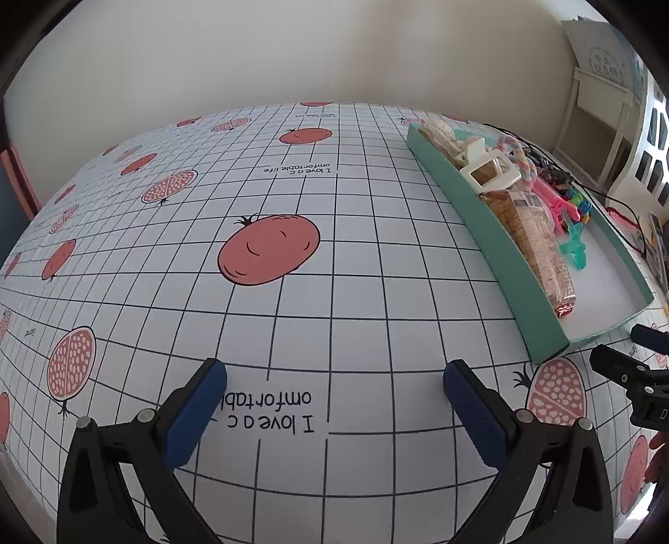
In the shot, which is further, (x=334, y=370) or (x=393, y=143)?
(x=393, y=143)

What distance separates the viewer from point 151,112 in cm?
41.5

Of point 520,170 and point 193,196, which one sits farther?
point 193,196

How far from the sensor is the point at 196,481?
7.7 centimetres

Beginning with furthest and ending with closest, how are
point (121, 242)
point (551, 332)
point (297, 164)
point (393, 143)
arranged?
point (393, 143)
point (297, 164)
point (121, 242)
point (551, 332)

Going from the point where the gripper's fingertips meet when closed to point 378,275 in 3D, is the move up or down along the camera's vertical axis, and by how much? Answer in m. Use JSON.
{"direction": "up", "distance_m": 0.042}

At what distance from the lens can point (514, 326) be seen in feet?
0.413

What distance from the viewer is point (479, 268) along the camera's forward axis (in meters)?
0.153

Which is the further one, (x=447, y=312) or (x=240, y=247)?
(x=240, y=247)

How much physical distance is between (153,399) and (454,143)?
0.967ft

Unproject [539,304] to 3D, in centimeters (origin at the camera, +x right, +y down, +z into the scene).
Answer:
(11.2, 0.9, 10.7)

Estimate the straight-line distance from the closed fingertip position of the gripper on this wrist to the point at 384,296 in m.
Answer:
0.043

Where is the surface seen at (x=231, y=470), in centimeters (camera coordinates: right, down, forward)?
(-4.3, 7.8, 8.3)

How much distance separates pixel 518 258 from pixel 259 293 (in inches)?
6.02

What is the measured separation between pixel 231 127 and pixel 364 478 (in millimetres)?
466

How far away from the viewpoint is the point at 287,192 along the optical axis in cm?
20.4

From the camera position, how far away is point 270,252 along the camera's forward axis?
0.160 metres

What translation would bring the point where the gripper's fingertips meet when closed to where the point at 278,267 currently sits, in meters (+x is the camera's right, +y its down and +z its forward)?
(-0.033, -0.047, 0.022)

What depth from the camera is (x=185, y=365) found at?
0.369 ft

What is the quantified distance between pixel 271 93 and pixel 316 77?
0.342ft

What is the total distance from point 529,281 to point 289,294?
13.8 cm

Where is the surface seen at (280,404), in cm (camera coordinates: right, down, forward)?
(-2.3, 5.2, 10.4)

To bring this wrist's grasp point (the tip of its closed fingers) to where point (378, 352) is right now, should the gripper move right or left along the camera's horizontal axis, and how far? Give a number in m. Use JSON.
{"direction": "right", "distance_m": 0.022}

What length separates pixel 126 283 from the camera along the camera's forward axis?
145 millimetres

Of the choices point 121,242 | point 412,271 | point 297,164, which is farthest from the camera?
point 297,164

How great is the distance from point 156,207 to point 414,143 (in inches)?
11.29

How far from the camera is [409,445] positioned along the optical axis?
0.300 ft
